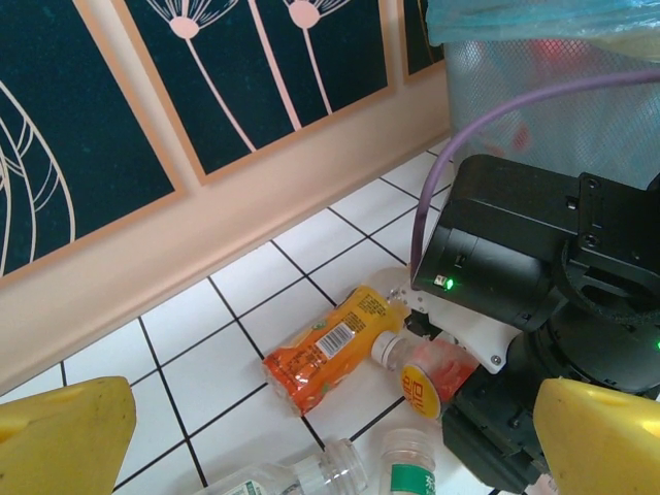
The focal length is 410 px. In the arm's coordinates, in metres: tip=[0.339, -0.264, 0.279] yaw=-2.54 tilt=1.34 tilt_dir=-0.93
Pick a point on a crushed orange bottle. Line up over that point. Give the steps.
Crushed orange bottle: at (328, 349)
Going straight down, the gripper lands: below the picture
Offset right in the picture ≈ -0.042 m
Offset up in the picture ≈ 0.170 m
Picture right, in the arm's axes = (cos(yaw), sin(yaw)) = (cos(-2.54), sin(-2.54)) = (-0.824, -0.566)
Picture up, in the arm's axes = (-sin(yaw), cos(yaw)) = (0.566, -0.824)
Move = offset right × picture right + offset up × picture up = -0.042 × (-0.824, -0.566) + 0.170 × (0.566, -0.824) = (0.131, -0.116) m
Target = tip + move = (0.339, -0.264) + (0.131, -0.116) = (0.470, -0.380) m
Length of the move = √(0.131² + (-0.116)²) = 0.175 m
Already lined up (within 0.02 m)? 0.175 ≥ 0.02, so no
